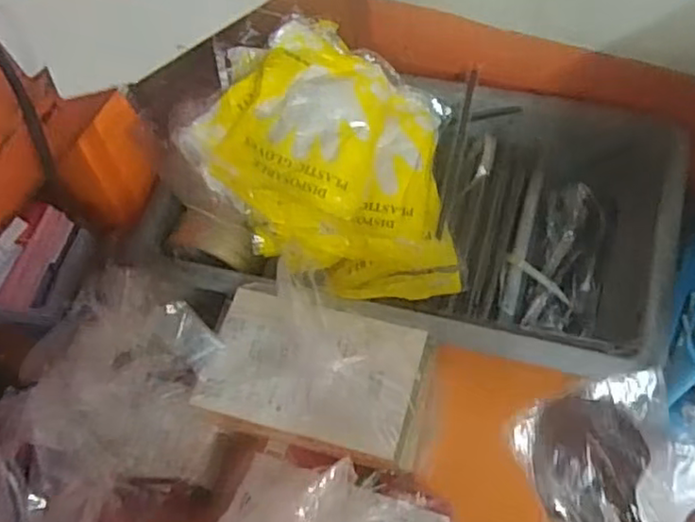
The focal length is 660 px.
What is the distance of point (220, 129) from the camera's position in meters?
0.616

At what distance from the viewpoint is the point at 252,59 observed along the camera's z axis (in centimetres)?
65.8

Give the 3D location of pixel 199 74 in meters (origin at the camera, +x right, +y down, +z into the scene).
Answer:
(-0.133, -0.171, 0.608)

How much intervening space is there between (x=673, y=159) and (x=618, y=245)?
0.107 metres

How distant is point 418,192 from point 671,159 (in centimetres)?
24.2

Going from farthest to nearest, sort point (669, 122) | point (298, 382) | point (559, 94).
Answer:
1. point (559, 94)
2. point (669, 122)
3. point (298, 382)

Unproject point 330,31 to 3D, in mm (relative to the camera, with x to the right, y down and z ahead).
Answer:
(-16, -233, 667)

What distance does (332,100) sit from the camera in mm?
659

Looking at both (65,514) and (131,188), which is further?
(131,188)

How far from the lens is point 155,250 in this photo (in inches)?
26.44

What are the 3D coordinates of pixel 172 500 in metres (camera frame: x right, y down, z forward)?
(-0.142, 0.197, 0.554)

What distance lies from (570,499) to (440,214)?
1.332 ft

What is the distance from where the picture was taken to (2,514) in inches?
16.00

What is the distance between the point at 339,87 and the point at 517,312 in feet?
0.939

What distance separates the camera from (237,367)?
1.836 ft

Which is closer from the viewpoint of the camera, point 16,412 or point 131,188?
point 16,412

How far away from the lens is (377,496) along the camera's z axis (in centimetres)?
53.2

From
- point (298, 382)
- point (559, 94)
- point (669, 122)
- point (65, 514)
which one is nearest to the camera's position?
point (65, 514)

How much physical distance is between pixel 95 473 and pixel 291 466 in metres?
0.177

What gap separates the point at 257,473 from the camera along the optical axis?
558 millimetres

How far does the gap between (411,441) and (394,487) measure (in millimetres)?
39

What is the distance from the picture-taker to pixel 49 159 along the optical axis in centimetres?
34.0

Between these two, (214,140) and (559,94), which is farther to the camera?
(559,94)
